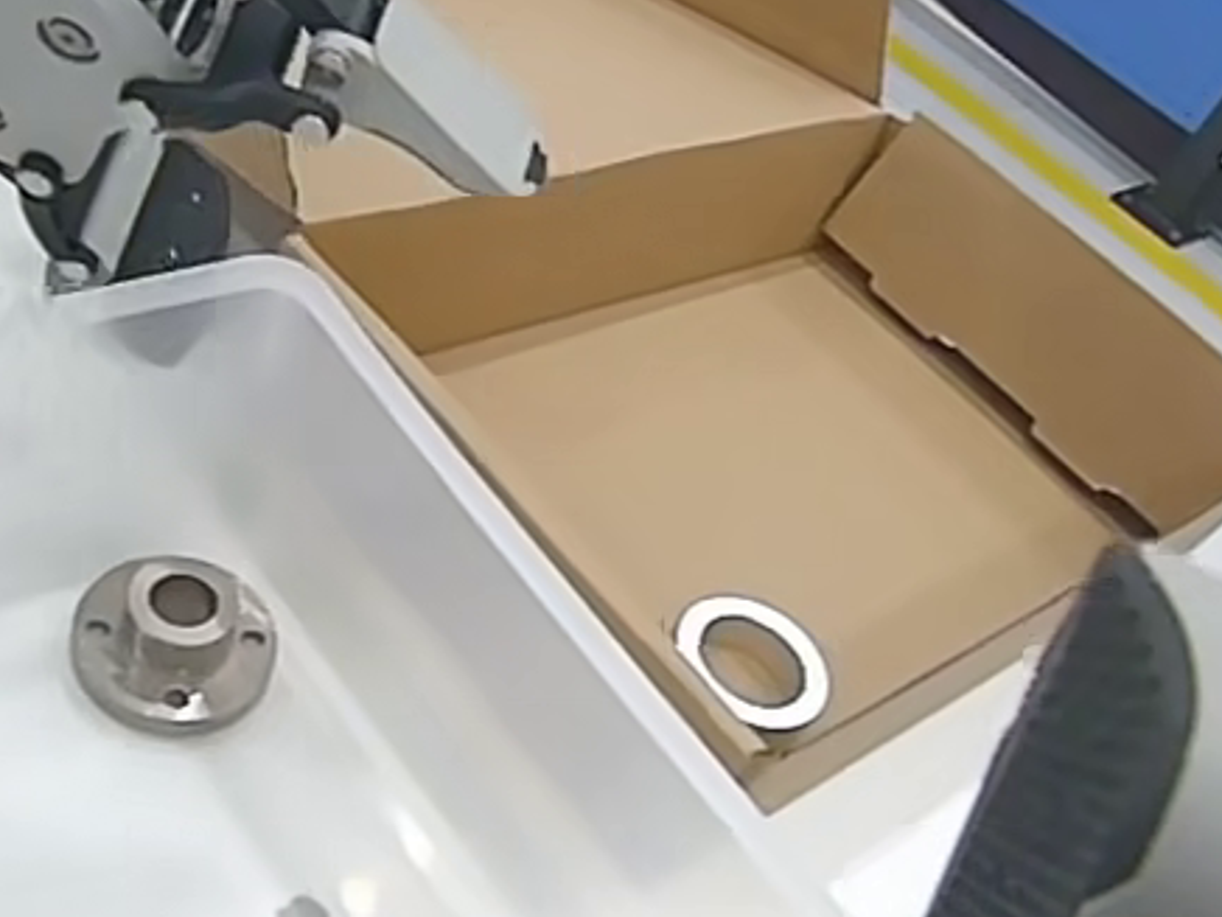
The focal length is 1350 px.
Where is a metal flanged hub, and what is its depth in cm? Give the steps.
Position in the image: (166, 637)
Opposite edges: (75, 631), (272, 660)
Size in the image = sqrt((272 - 75)**2 + (660 - 631)**2) = 199 px
True size ~ 5.2 cm
Distance from the camera = focal length * true size / size in the image = 1350 * 5.2 / 199 = 35.3 cm
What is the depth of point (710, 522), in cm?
45.2
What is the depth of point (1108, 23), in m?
2.16
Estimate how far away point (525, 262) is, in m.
0.48
